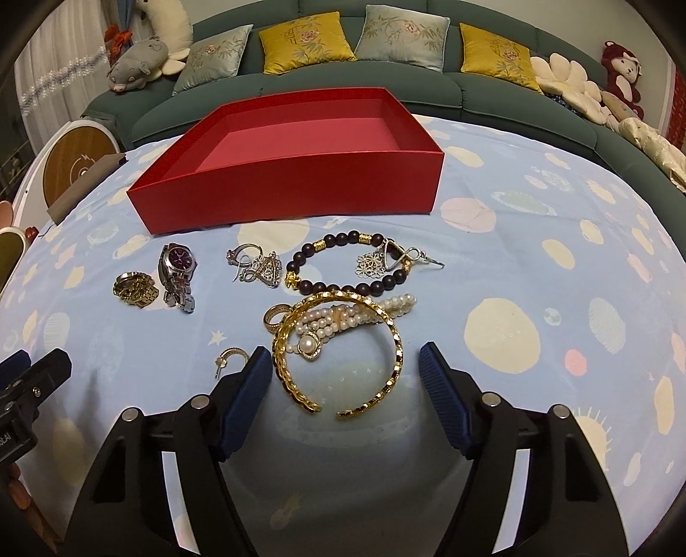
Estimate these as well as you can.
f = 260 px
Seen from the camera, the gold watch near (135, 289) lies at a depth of 141 millimetres.
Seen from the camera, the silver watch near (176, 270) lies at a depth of 149 millimetres.
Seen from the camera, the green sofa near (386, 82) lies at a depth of 697 millimetres.
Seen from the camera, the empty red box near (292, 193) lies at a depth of 170 millimetres.
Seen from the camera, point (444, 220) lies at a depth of 181 millimetres.
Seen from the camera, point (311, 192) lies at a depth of 171 millimetres.
